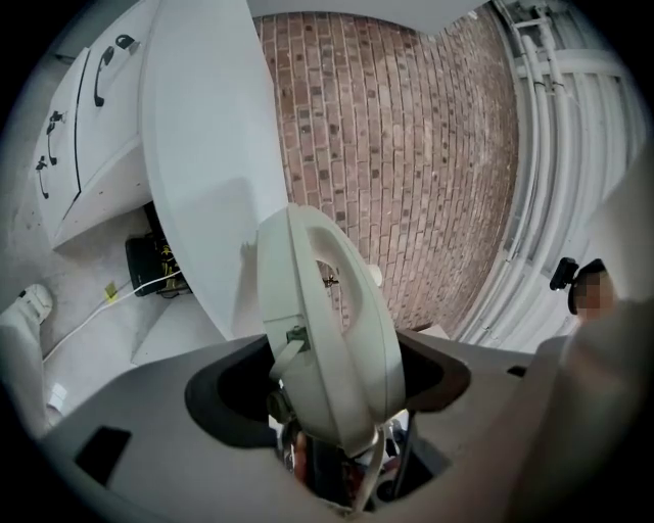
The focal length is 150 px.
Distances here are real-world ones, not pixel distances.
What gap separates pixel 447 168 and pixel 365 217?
0.541 metres

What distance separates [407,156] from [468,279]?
1.224 meters

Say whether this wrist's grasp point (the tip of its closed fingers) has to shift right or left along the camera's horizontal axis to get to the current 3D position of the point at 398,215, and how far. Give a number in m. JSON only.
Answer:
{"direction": "right", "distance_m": 0.341}

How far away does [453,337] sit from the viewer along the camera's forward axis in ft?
5.526

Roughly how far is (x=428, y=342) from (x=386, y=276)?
889mm

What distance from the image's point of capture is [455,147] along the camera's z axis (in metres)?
0.577

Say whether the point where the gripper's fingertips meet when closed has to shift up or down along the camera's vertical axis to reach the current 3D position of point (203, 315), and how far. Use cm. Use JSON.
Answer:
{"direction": "down", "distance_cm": 18.5}

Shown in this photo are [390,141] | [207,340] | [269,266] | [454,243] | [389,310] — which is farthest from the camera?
[389,310]

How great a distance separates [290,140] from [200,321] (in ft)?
2.637

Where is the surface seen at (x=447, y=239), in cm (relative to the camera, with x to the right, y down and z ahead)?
(76.0, -12.0, 85.0)

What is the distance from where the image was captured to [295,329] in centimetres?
8.6

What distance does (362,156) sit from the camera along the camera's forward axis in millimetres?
577

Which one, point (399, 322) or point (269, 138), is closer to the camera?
point (269, 138)

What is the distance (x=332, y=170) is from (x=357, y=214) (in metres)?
0.226

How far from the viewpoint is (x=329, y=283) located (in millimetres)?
724

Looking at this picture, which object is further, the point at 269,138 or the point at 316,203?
the point at 316,203

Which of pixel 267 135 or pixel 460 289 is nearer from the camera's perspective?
pixel 267 135

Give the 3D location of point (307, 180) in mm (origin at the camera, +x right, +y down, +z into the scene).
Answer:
(-92, -324, 596)

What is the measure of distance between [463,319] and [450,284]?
3.171ft

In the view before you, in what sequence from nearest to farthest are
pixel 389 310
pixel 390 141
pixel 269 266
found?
pixel 269 266 → pixel 390 141 → pixel 389 310

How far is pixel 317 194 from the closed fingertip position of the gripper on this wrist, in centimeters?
61.8

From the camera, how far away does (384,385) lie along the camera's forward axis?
2.80 inches

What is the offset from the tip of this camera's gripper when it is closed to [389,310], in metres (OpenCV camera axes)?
(0.447, 0.338, 0.972)

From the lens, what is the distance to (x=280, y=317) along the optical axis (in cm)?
8.8

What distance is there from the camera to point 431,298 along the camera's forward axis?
1.116m

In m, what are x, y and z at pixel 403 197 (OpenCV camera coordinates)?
(0.363, -0.299, 0.689)

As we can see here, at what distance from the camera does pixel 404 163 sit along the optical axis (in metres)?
0.608
